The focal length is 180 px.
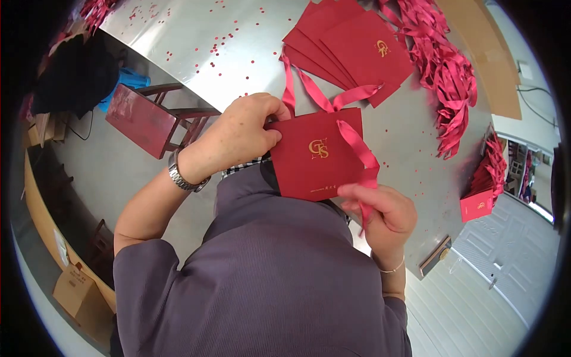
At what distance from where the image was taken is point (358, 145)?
0.228 metres

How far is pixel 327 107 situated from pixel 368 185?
0.137 m

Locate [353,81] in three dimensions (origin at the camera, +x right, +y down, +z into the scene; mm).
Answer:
(98, -161, 230)

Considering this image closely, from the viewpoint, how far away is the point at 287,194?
0.291 m

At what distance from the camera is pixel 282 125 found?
24.3cm

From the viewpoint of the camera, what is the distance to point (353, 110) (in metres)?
0.228

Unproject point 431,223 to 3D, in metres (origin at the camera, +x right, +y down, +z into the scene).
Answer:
(0.404, 0.101, 0.389)

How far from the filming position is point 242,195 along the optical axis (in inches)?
12.76

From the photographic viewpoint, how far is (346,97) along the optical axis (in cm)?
23.0

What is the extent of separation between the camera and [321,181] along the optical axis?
0.284m

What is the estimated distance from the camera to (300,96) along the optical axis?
24.8 cm

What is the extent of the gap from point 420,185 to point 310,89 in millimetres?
319

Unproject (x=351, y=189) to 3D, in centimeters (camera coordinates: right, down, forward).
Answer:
(5.9, 0.1, 16.3)

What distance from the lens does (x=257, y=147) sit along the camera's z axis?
19.0 centimetres
